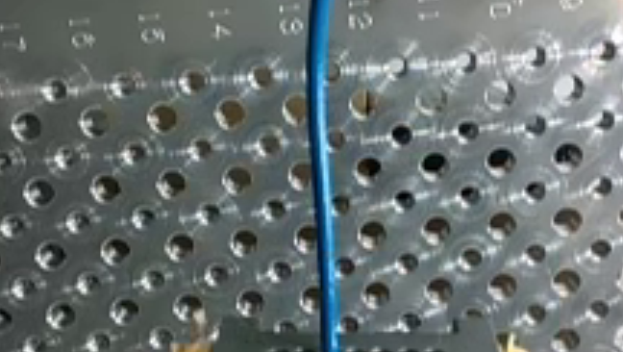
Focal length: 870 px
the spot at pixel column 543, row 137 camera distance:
259 mm
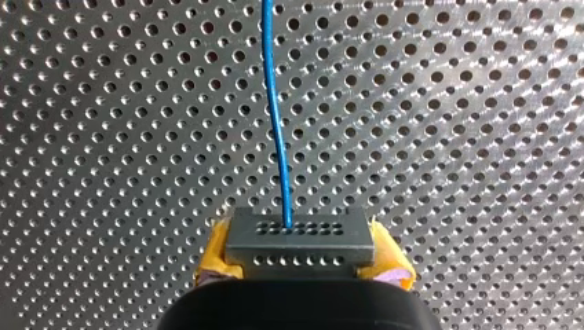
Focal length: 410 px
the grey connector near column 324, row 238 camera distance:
117 mm
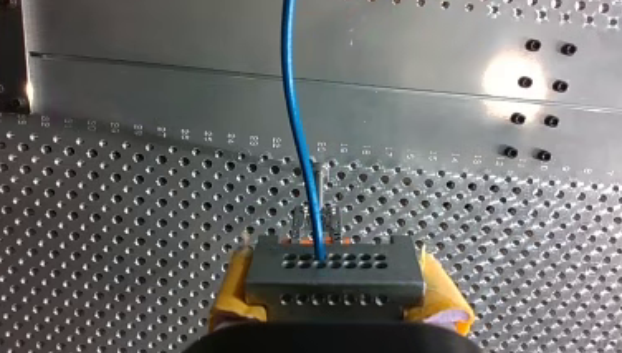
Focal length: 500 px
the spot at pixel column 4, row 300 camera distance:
487 mm
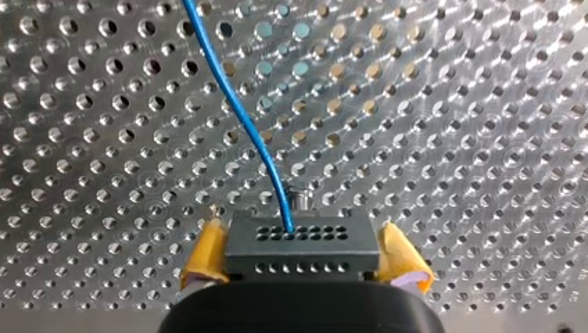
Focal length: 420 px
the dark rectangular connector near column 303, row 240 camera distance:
112 mm
